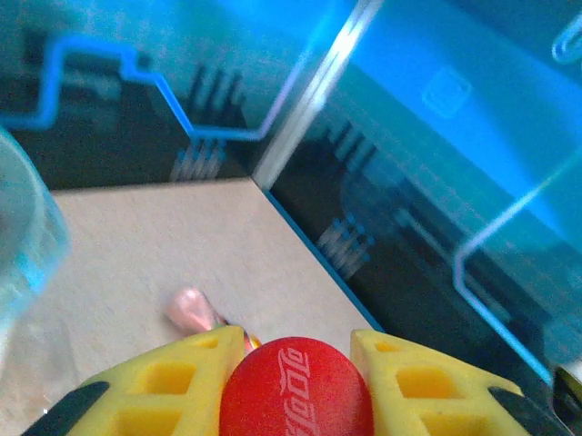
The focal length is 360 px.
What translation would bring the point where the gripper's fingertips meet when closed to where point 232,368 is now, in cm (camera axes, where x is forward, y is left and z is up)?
(-2.0, 1.3, 0.3)

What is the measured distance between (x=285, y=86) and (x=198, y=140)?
238 millimetres

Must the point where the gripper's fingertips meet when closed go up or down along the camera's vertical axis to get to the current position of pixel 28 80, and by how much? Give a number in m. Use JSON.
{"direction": "up", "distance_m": 0.225}

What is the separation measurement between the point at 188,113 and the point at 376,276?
21.84 inches

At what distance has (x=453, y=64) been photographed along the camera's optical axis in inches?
26.34

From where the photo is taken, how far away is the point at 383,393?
2.37 inches

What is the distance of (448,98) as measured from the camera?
2.245ft

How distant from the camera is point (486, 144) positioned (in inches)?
25.71

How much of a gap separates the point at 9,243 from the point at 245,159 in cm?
71.0

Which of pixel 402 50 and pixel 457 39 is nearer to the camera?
pixel 457 39

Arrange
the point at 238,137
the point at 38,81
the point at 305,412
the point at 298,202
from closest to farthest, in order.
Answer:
the point at 305,412 → the point at 38,81 → the point at 238,137 → the point at 298,202

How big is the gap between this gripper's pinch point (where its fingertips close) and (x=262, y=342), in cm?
57.7

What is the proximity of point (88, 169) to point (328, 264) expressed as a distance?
0.583m

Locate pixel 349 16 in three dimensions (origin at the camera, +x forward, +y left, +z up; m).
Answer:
(0.772, -0.129, 0.442)

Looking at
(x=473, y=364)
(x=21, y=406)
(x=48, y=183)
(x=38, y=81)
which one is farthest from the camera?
(x=473, y=364)

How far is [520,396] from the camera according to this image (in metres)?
0.060

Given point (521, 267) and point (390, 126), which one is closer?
point (521, 267)

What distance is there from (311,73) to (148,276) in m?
0.579

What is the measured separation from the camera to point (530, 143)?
609mm

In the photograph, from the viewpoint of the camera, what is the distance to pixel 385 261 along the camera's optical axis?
82.2 centimetres

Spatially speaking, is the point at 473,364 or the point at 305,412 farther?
the point at 473,364

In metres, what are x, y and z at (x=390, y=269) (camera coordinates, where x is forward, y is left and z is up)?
(0.816, -0.230, -0.120)

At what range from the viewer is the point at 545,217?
61.2cm

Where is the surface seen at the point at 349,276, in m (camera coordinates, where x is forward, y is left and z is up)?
(0.893, -0.148, -0.149)

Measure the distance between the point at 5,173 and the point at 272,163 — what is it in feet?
2.377

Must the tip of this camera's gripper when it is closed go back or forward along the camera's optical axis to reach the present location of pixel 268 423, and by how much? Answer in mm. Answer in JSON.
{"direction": "back", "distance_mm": 30}

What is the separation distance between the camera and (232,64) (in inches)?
26.81
